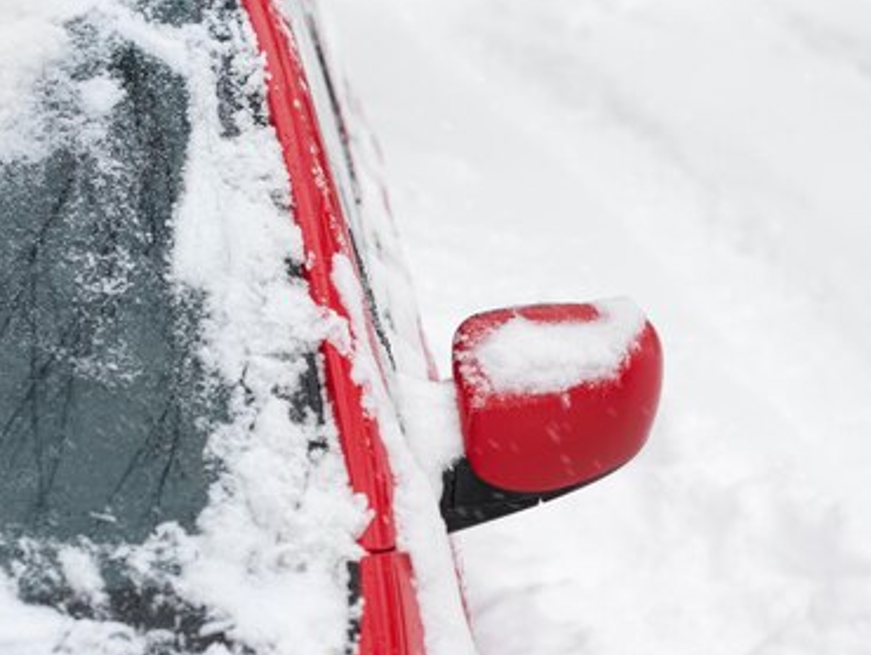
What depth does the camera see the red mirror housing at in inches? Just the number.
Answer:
48.9
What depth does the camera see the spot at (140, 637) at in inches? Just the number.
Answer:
41.3
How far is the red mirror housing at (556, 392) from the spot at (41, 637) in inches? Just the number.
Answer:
21.1
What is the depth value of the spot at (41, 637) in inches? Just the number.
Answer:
40.7
